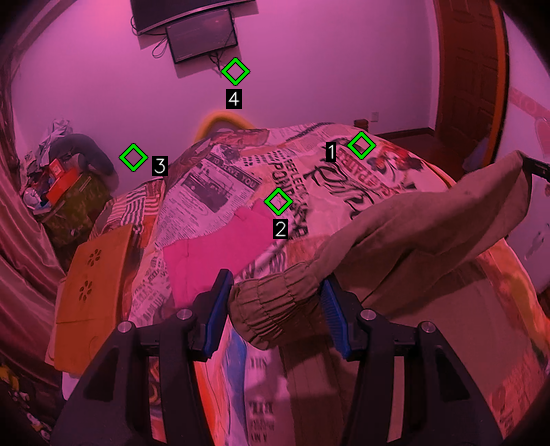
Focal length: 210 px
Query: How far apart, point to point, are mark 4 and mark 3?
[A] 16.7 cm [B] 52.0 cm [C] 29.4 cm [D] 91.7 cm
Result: D
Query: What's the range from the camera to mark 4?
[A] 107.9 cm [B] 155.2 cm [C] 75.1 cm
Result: A
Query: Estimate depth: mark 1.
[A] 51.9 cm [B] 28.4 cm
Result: A
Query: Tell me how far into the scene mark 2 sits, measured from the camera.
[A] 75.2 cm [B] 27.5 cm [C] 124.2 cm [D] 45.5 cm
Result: D
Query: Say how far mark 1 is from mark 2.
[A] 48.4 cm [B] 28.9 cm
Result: B
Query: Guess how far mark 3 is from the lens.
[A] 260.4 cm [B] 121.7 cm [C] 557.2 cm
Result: B
